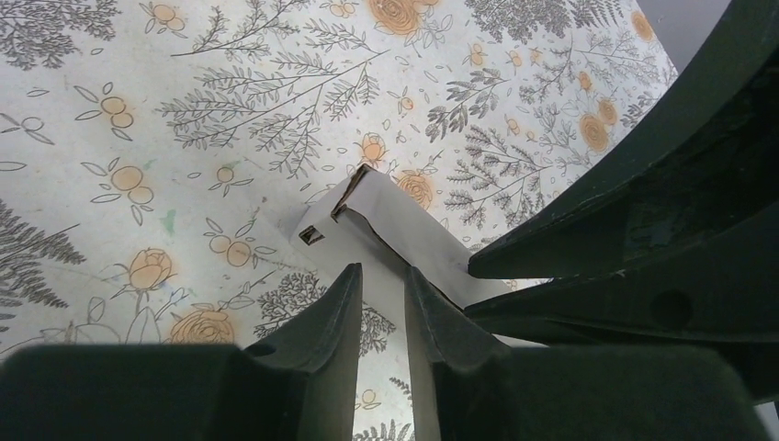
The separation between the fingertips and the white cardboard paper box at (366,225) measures 0.021m.
